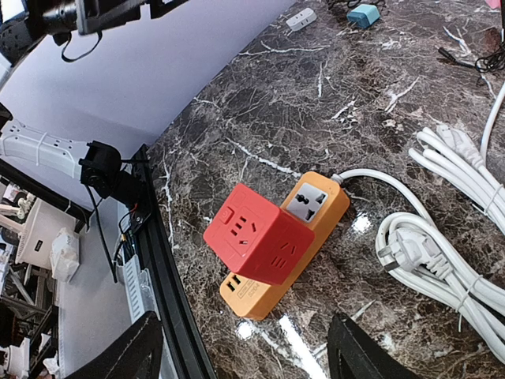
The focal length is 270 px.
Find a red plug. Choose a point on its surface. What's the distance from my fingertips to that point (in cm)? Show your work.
Where the fingertips would meet: pixel (246, 327), depth ≈ 9.4 cm
Red plug: pixel (258, 240), depth ≈ 19.1 cm
Forward = object depth − fingertip depth = 19.1 − 9.4 = 9.7 cm
Right of the fingertips ≈ 0.9 cm
Down from the fingertips ≈ -1.6 cm
Total distance = √(forward² + right² + down²) = √(9.7² + 0.9² + (-1.6)²) = 9.9 cm
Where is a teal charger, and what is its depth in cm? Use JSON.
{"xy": [365, 15], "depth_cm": 35.5}
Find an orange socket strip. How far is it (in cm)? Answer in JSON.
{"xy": [251, 299], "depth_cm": 24.0}
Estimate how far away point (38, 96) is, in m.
0.517
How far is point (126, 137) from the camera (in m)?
0.678
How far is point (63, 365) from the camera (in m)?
0.458
